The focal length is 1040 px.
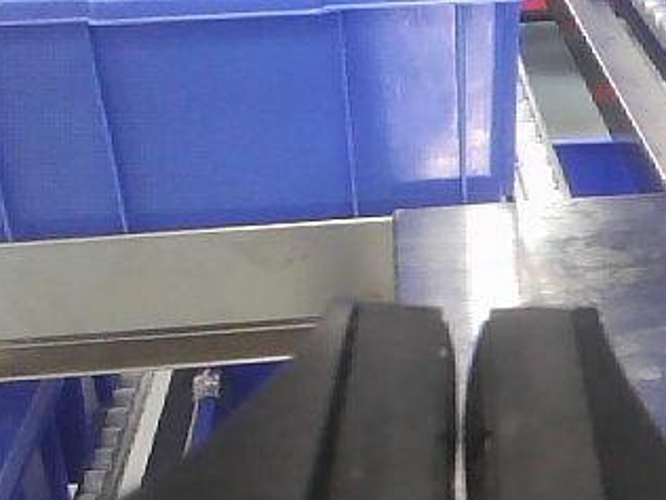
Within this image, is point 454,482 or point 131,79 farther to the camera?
point 131,79

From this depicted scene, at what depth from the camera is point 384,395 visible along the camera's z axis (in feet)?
0.335

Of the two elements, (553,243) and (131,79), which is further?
(131,79)

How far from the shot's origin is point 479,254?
536 millimetres

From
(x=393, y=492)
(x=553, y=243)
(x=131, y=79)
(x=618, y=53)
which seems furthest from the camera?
(x=618, y=53)

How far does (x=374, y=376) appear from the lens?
10.5 centimetres

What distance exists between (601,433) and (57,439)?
3.878ft

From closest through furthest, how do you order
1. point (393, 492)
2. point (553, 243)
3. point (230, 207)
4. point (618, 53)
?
point (393, 492), point (553, 243), point (230, 207), point (618, 53)

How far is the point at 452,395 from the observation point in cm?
10.5

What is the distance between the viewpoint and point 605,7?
898 mm

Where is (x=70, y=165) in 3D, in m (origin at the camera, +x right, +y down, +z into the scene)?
(-0.148, -0.049, 0.611)

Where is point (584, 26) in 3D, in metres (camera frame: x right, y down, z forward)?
(0.215, -0.190, 0.865)

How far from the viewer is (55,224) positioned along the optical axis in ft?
2.078

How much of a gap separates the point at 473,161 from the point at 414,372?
0.511 metres

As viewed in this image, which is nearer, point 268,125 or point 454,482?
point 454,482

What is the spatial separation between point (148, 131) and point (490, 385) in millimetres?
518

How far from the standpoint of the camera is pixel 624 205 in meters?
0.570

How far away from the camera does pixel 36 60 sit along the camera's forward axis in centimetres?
57.1

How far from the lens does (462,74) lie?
579mm

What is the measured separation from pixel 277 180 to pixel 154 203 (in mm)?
72

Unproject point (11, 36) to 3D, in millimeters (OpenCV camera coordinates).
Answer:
(-168, -113, 563)

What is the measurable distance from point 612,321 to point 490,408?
0.382 metres

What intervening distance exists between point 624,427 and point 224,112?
0.513 meters
